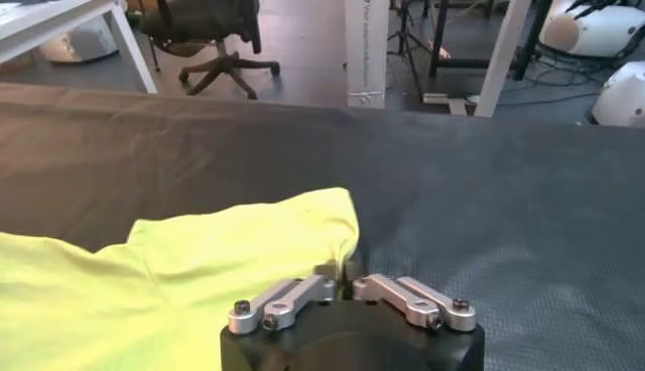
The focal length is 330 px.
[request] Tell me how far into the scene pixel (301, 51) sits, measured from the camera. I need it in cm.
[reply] Roughly 235.2 centimeters.
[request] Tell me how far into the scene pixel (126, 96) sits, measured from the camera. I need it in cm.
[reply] Roughly 41.5 centimeters.
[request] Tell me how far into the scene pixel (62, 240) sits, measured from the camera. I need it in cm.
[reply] Roughly 26.1 centimeters.
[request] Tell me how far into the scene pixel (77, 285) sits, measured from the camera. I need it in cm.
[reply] Roughly 24.1 centimeters.
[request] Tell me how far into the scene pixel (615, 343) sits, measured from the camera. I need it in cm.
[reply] Roughly 18.7 centimeters.
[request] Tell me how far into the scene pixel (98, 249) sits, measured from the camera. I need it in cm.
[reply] Roughly 25.3 centimeters.
